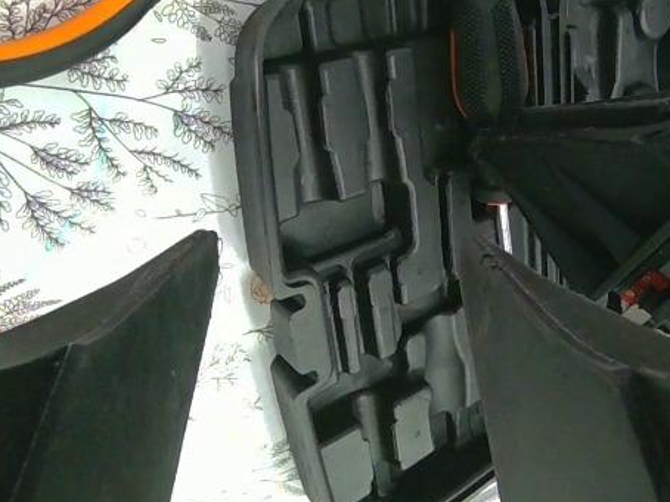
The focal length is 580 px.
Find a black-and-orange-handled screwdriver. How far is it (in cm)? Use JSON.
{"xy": [489, 56], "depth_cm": 23.2}
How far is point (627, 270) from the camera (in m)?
0.19
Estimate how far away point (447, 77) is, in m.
0.24
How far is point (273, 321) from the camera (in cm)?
21.8
